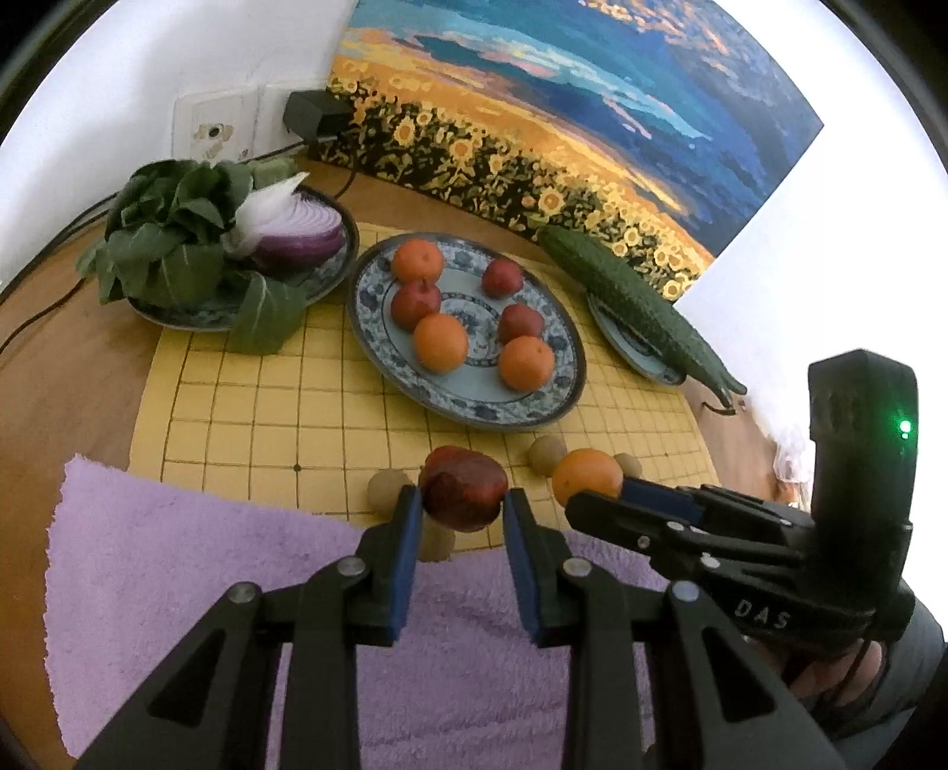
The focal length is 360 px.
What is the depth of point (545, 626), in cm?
6.4
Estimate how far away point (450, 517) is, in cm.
12.0
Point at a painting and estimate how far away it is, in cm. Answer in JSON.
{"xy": [646, 127], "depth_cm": 24.7}
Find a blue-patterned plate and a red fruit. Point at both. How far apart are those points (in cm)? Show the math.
Blue-patterned plate: at (215, 316), depth ≈ 17.0 cm
Red fruit: at (416, 300), depth ≈ 20.5 cm
Gap across the image ≈ 11.5 cm
Depth gap = 20.5 − 17.0 = 3.5 cm
Straight-line distance = √(gap across the image² + depth gap²) = √(11.5² + 3.5²) = 12.0 cm
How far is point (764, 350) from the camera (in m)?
0.384
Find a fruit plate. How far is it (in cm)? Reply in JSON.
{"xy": [472, 397], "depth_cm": 21.6}
